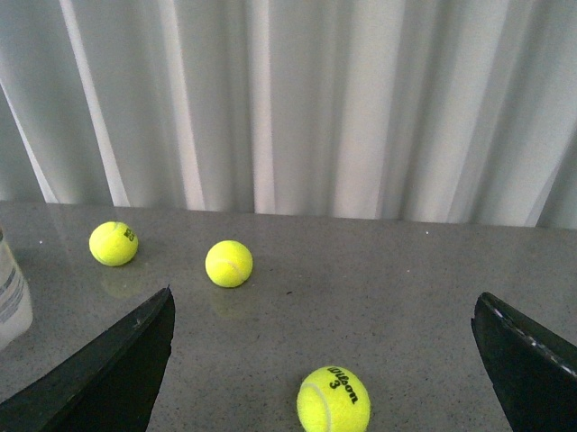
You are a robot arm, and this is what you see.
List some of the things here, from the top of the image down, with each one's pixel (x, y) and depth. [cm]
- yellow tennis ball: [112, 243]; 52.9 cm
- yellow tennis ball: [228, 263]; 49.1 cm
- yellow tennis ball: [332, 399]; 30.9 cm

